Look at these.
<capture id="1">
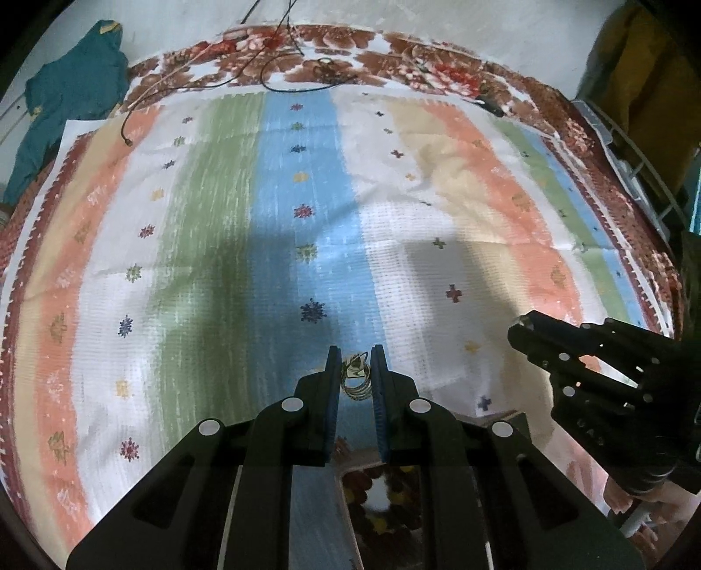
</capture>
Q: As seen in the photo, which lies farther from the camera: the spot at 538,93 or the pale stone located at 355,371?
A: spot at 538,93
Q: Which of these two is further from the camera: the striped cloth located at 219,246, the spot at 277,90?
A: spot at 277,90
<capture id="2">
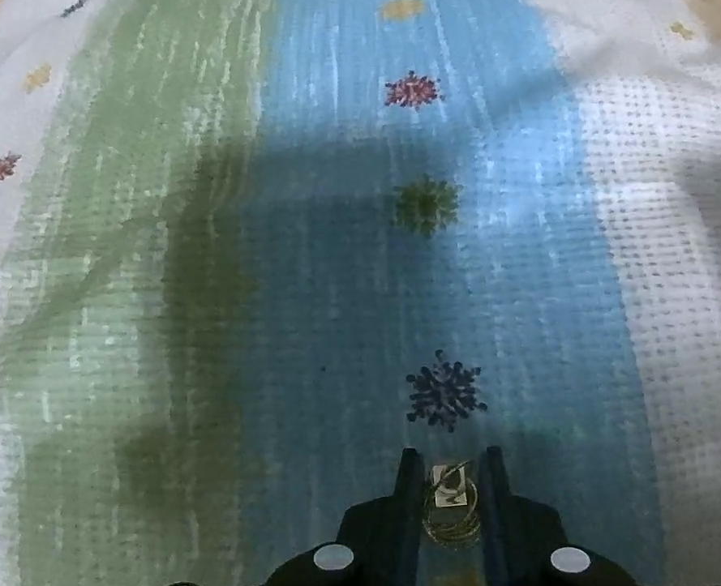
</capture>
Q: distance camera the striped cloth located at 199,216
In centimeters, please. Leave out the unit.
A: 16.0
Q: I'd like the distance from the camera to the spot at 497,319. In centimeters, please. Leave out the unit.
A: 13.9
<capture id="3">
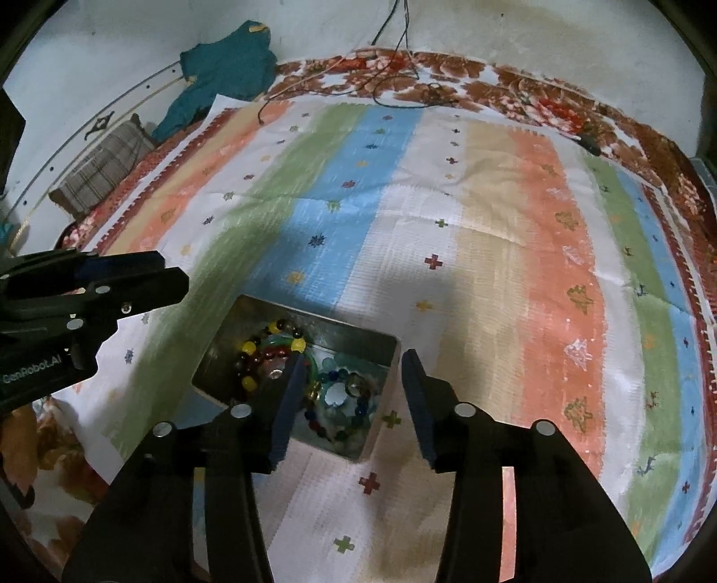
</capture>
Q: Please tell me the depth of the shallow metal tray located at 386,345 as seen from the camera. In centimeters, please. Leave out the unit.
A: 19.8
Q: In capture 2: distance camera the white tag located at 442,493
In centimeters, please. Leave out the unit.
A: 12.0
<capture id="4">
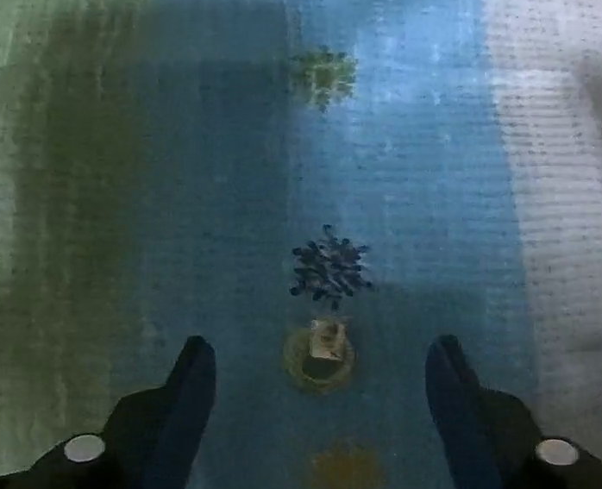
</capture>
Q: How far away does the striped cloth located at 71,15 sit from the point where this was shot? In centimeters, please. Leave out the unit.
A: 15.4
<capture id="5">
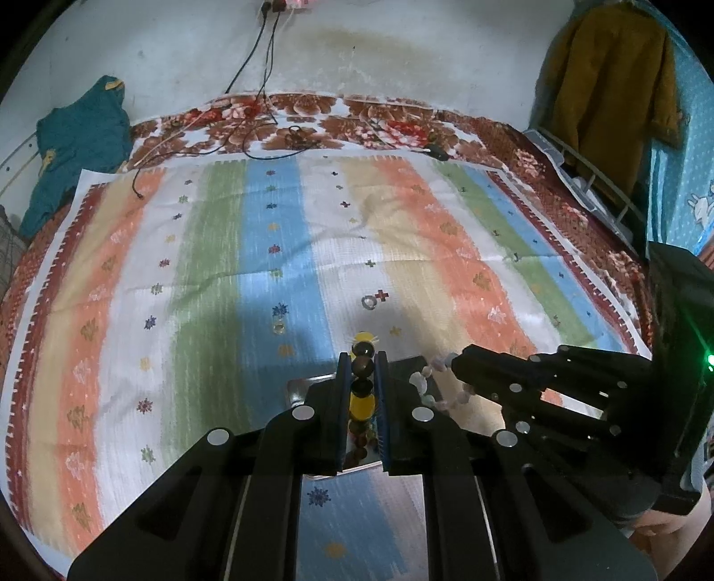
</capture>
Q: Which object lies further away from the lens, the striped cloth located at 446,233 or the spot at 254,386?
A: striped cloth located at 446,233
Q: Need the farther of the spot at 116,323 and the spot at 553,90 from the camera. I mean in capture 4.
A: spot at 553,90
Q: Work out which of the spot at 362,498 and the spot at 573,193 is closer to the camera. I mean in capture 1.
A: spot at 362,498
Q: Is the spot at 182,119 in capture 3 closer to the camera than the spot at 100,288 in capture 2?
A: Nope
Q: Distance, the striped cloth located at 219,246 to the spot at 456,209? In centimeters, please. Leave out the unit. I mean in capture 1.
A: 27.6
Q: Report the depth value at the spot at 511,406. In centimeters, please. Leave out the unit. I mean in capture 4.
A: 8.6
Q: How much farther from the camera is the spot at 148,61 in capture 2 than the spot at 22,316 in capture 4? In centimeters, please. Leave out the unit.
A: 6.7
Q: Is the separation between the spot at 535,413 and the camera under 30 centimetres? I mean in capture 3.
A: Yep
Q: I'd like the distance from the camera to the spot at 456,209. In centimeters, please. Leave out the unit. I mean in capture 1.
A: 31.0
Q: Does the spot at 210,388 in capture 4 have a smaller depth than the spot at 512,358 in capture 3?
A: Yep
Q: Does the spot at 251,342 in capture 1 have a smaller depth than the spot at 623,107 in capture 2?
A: Nope
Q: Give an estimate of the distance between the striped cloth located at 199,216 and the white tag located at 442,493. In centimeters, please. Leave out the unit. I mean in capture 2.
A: 11.5
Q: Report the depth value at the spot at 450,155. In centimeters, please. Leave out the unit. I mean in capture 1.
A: 37.1
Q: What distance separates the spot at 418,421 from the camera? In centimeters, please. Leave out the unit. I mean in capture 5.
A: 7.3
